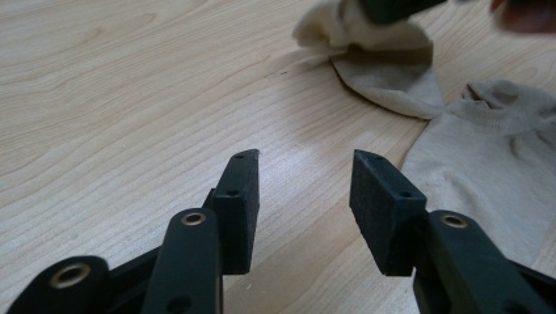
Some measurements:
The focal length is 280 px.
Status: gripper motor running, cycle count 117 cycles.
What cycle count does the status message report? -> The status message reports 117 cycles.
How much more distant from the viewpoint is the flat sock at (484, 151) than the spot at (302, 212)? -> Approx. 1.3 inches
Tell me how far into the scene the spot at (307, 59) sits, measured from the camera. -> Approx. 8.6 inches
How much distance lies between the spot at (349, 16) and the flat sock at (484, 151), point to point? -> Approx. 4.9 inches
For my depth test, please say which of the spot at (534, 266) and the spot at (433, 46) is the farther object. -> The spot at (433, 46)
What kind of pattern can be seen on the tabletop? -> Pale wood grain
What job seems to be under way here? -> Handling or sorting pale cloth items
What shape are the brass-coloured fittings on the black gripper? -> Round, like rings
